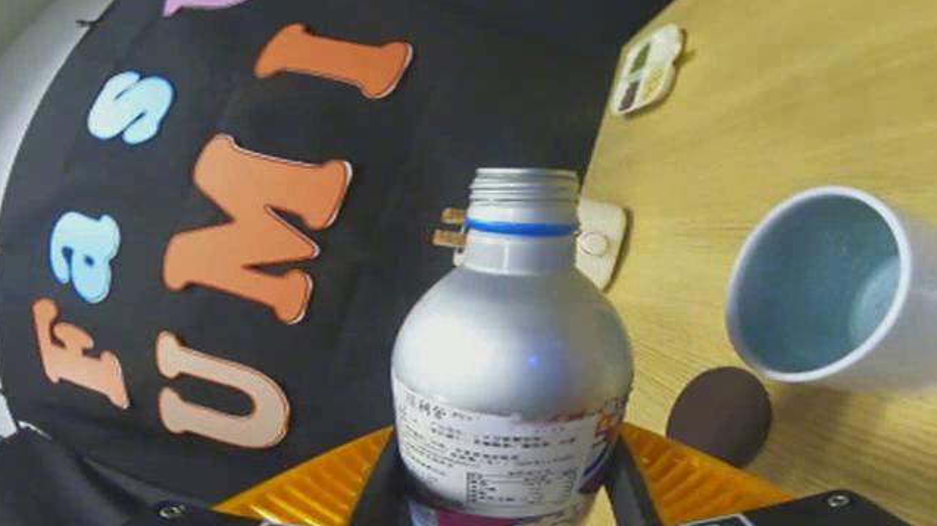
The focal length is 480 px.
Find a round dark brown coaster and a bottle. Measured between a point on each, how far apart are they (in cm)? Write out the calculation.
Round dark brown coaster: pixel (720, 410), depth ≈ 26.9 cm
Bottle: pixel (511, 356), depth ≈ 10.0 cm
Gap in the image plane ≈ 16.8 cm
Depth gap = 26.9 − 10.0 = 16.9 cm
Distance = √(gap in the image plane² + depth gap²) = √(16.8² + 16.9²) = 23.8 cm
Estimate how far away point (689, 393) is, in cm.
30.6
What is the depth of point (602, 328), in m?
0.11
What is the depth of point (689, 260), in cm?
36.0
